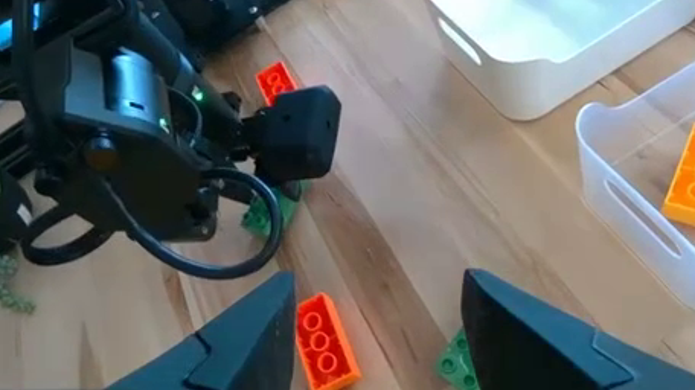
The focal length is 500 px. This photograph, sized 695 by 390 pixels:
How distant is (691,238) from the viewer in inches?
12.72

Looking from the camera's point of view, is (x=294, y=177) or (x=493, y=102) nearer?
(x=294, y=177)

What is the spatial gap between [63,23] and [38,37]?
0.012 m

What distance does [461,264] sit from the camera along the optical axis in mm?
363

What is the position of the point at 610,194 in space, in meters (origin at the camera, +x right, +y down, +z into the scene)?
(0.161, 0.000, 0.304)

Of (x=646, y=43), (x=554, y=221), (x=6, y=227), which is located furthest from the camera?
(x=6, y=227)

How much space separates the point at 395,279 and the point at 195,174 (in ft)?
0.623

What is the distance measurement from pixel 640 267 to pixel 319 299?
0.720ft

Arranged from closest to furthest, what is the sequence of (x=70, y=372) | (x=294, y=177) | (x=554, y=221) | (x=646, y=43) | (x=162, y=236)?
(x=162, y=236) → (x=294, y=177) → (x=554, y=221) → (x=646, y=43) → (x=70, y=372)

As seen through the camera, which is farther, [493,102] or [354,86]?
[354,86]

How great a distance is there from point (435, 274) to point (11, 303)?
424mm

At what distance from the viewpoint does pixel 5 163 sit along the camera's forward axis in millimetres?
577

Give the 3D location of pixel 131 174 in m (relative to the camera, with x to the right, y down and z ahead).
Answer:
(-0.098, -0.009, 0.221)

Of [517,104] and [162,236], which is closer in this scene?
[162,236]

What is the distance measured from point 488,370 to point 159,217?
0.200 meters

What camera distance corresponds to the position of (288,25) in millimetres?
558

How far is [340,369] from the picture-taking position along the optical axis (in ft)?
1.110

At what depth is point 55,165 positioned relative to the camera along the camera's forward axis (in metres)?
0.208

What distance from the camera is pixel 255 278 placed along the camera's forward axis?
0.413 m

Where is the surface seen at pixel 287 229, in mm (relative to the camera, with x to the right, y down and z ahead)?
(-52, 30, 426)

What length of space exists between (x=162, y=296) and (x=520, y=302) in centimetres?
40.7

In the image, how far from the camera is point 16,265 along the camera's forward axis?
0.514m

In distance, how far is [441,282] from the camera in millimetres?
362
